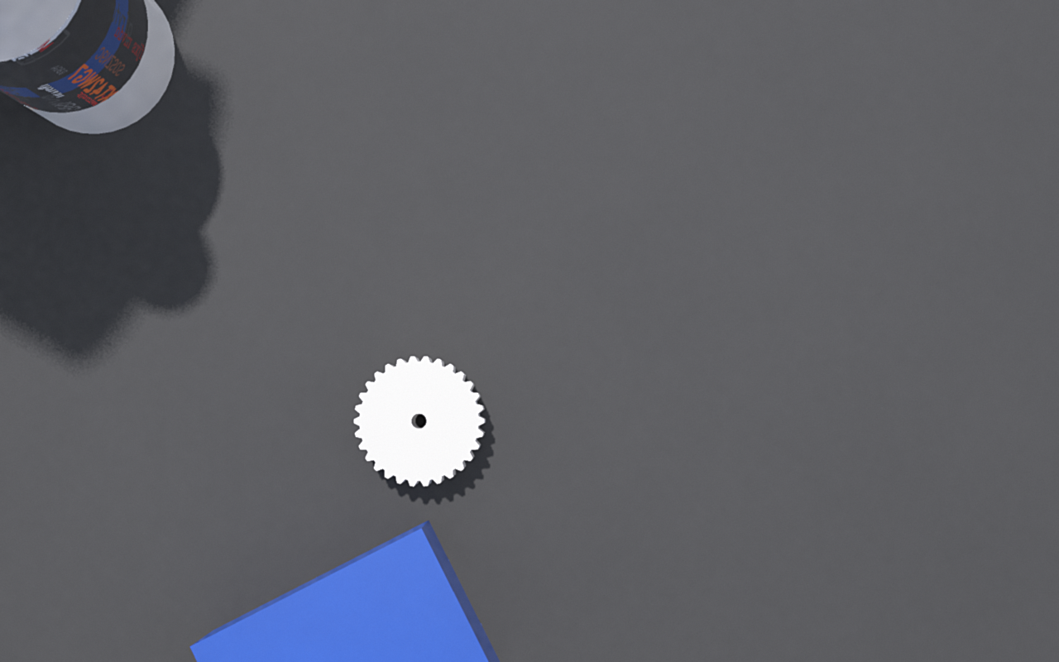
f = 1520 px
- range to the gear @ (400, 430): 540 mm.
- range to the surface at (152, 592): 557 mm.
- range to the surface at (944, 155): 566 mm.
